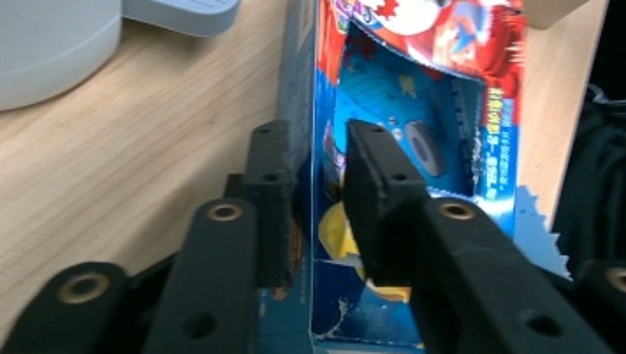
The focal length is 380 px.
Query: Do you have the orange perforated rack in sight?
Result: No
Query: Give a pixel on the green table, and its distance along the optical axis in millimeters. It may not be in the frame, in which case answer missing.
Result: missing
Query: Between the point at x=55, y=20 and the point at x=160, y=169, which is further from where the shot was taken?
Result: The point at x=160, y=169
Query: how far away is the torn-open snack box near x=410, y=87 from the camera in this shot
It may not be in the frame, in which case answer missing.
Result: 176 mm
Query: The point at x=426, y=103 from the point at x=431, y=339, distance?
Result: 124 mm
